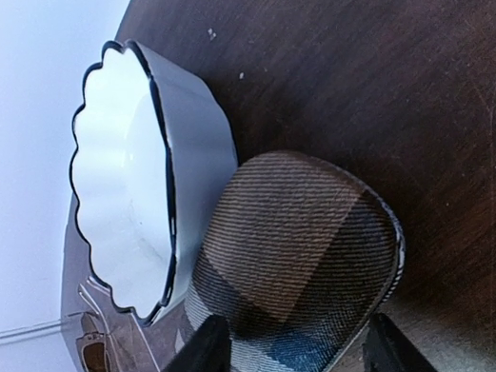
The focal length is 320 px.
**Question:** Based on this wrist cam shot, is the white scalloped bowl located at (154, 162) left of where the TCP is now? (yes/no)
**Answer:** yes

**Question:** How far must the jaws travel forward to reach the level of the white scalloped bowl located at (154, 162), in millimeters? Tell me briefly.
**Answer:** 100 millimetres ahead.

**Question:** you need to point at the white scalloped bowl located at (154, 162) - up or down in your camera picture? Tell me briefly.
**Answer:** Shift up.

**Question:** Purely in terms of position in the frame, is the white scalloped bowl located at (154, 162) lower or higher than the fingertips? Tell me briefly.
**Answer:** The white scalloped bowl located at (154, 162) is higher in the frame.

